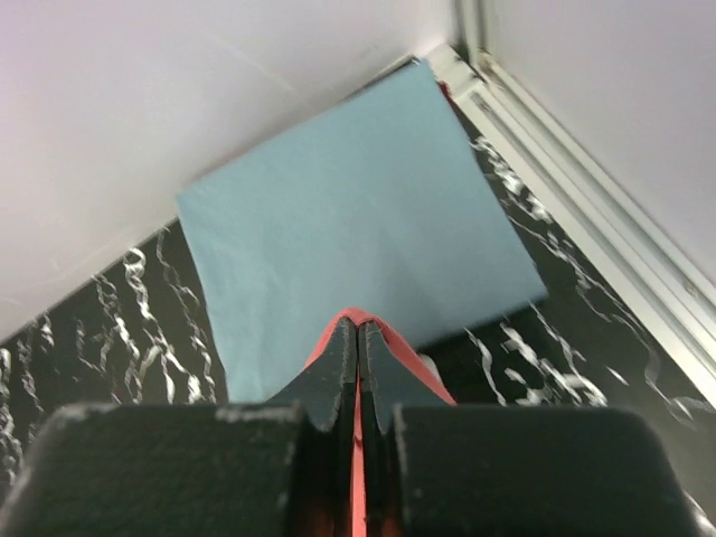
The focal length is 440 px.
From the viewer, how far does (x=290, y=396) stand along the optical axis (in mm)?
84

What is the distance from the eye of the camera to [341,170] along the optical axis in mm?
367

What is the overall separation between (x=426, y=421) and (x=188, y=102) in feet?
1.353

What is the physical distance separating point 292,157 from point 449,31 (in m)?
0.218

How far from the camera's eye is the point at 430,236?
13.30 inches

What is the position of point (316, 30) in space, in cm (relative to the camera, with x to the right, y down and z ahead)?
(-4.1, -21.2, 38.0)

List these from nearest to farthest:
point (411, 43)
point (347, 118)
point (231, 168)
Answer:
1. point (347, 118)
2. point (231, 168)
3. point (411, 43)

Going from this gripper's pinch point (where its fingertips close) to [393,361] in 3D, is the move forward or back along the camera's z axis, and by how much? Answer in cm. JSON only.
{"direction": "back", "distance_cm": 4.4}

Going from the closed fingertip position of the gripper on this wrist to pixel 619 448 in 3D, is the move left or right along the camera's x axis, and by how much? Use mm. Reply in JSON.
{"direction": "right", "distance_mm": 21}

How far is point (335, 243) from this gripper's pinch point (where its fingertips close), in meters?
0.214

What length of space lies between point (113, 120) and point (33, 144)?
63 mm

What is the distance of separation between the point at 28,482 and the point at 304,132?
14.96 inches

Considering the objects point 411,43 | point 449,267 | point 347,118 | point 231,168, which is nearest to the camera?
point 449,267

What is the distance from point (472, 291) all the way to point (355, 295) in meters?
0.090

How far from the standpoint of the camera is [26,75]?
0.305 m

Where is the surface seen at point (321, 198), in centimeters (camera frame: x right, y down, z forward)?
(-3.4, -6.3, 36.9)

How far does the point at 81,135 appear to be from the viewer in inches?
14.10

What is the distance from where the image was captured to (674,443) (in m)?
0.287

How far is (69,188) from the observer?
0.393 m

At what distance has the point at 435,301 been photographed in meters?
0.331

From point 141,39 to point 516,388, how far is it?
0.381 meters

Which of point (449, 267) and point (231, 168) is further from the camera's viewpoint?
point (231, 168)

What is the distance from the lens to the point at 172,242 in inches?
18.81

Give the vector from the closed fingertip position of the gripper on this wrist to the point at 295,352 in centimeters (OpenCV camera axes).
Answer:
(-5.1, 4.4, 20.2)

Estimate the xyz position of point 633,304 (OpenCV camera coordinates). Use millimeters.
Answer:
(200, 23, 320)

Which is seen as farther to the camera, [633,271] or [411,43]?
[411,43]

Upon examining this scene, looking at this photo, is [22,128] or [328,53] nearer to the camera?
[22,128]
